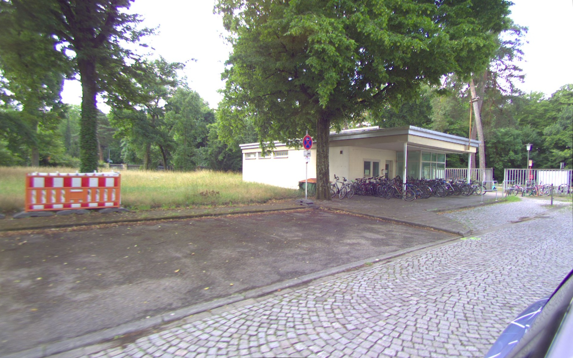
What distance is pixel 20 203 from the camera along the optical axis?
26.2ft

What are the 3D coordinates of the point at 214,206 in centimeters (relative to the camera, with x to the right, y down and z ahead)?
(-245, 108, 1063)

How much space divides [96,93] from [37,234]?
4.45 metres

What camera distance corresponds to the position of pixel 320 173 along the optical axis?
44.8ft

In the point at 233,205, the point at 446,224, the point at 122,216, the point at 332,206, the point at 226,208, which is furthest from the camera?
the point at 332,206

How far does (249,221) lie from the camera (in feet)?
28.4

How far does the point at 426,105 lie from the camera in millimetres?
53390

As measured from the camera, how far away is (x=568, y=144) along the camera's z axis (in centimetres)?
5443

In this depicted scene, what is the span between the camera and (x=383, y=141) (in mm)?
16801

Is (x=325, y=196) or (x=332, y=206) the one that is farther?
(x=325, y=196)

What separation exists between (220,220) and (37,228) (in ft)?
13.7

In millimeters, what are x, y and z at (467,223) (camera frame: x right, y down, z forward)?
(6278, 1562, 10078)

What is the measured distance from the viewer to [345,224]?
867cm

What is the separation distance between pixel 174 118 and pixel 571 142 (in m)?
67.2

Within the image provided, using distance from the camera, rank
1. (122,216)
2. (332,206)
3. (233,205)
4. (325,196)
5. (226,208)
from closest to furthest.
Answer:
(122,216), (226,208), (233,205), (332,206), (325,196)

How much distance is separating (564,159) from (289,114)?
6441 centimetres

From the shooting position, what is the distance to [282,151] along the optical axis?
24.4 m

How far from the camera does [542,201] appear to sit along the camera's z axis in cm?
1855

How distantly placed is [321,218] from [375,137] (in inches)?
371

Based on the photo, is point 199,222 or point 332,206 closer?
point 199,222

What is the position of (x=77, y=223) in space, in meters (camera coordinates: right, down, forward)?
(-4.98, 1.11, 7.17)

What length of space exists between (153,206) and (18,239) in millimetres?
4109

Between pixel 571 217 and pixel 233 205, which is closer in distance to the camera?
pixel 233 205
